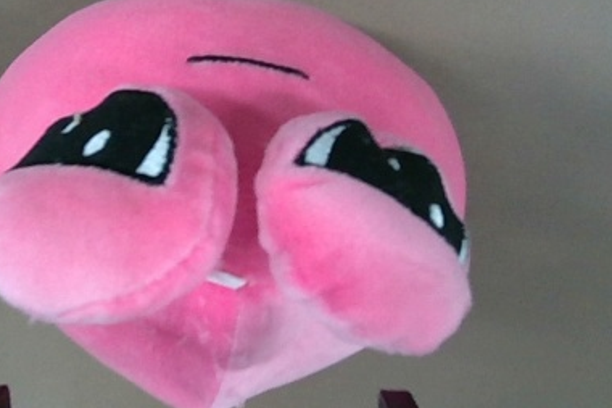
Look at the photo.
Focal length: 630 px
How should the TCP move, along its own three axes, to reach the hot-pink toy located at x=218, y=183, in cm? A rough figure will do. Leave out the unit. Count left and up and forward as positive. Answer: -1, +6, -2
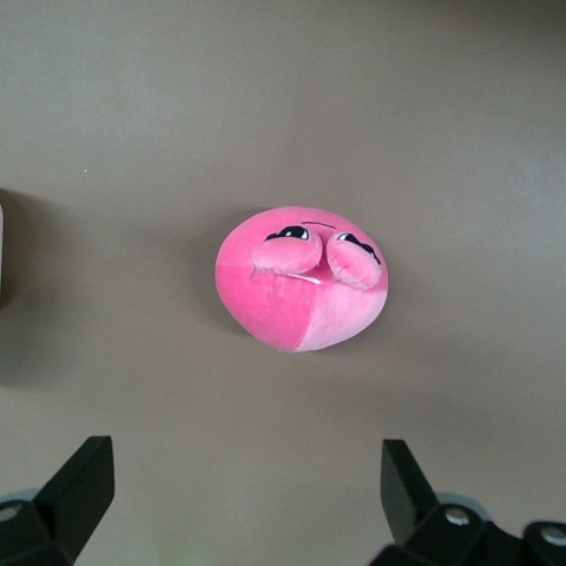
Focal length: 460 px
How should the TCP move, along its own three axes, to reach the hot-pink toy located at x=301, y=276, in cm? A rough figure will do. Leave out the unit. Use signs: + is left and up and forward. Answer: -3, +4, +26
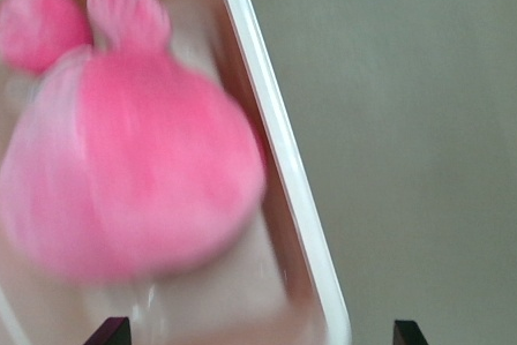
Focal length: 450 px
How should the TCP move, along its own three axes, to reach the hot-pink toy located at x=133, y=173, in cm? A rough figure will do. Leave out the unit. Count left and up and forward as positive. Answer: +8, +5, +10
